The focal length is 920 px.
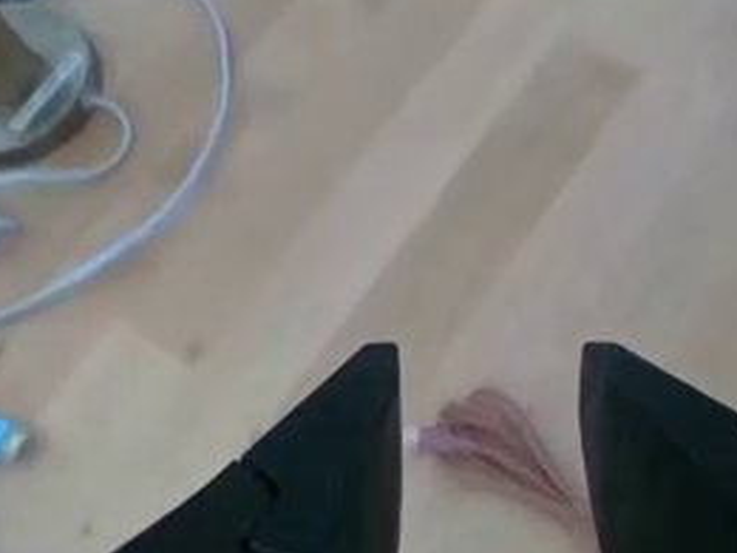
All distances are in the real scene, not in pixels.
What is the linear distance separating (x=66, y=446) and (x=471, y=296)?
20.2cm

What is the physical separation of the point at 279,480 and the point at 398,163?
0.400 m

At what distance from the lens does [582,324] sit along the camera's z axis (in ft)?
1.373

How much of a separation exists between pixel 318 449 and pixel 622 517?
33mm

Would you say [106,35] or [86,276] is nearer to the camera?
[86,276]

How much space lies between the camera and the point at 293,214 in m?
0.463

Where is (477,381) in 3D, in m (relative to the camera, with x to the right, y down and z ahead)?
(0.050, 0.047, 0.418)

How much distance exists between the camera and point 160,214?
0.470 m

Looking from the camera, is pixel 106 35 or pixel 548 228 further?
pixel 106 35

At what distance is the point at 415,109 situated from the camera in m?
0.474

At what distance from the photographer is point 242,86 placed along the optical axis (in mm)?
497

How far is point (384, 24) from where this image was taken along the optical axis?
49.8 cm

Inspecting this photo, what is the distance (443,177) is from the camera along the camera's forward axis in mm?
457

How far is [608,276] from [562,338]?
3.7 centimetres

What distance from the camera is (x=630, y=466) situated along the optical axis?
0.287 feet

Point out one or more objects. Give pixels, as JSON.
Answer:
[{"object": "pink cable", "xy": [491, 455]}]

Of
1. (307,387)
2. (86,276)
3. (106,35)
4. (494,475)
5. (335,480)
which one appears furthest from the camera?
(106,35)

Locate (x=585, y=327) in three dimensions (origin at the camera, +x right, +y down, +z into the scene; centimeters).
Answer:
(9.9, 2.3, 41.8)
